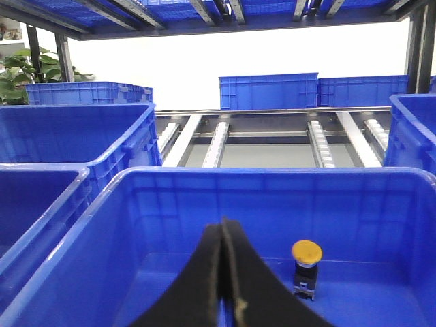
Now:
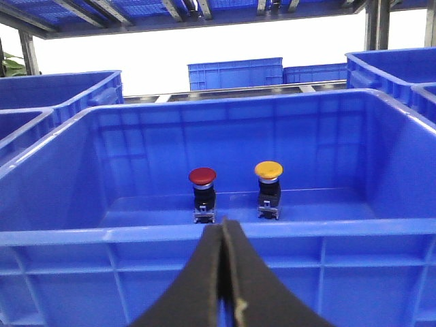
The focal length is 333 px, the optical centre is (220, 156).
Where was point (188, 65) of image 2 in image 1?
[220, 78]
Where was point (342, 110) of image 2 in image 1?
[389, 189]
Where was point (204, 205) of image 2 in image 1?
hidden
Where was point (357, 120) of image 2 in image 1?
[405, 200]
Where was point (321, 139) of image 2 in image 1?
[364, 215]
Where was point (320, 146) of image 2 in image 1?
[362, 222]
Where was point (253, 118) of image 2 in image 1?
[292, 190]
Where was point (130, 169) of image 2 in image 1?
[162, 228]
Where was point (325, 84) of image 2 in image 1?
[364, 111]
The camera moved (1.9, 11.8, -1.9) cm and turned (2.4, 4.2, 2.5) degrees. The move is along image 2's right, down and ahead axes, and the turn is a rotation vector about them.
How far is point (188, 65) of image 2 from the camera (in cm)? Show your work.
Same point in image 1: (220, 78)
Lens distortion: small
Corrected for the turn = (220, 78) rotated by (-2.4, -4.2, -2.5) degrees = (193, 93)
Parallax in y = 93 - 65 = 28 px
Pixels from centre = 93 - 156 = -63 px
Depth = (focal length * move down - pixels from centre * move ahead) / parallax = (333 * 11.8 - (-63) * (-1.9)) / 28 = (3929.4 - 119.7) / 28 = 3809.7 / 28 = 136.1 cm
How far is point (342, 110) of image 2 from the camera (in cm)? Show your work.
Same point in image 1: (389, 189)
Lens distortion: small
Corrected for the turn = (389, 189) rotated by (-2.4, -4.2, -2.5) degrees = (362, 195)
Parallax in y = 195 - 110 = 85 px
Pixels from centre = 195 - 156 = 39 px
Depth = (focal length * move down - pixels from centre * move ahead) / parallax = (333 * 11.8 - 39 * (-1.9)) / 85 = (3929.4 - (-74.1)) / 85 = 4003.5 / 85 = 47.1 cm
